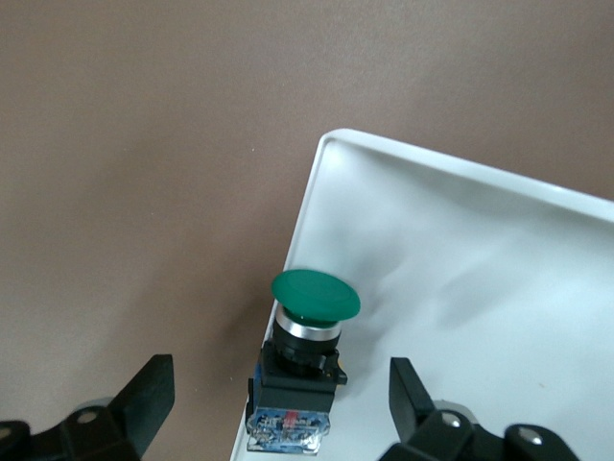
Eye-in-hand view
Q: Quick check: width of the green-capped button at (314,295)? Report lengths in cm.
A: 4.6
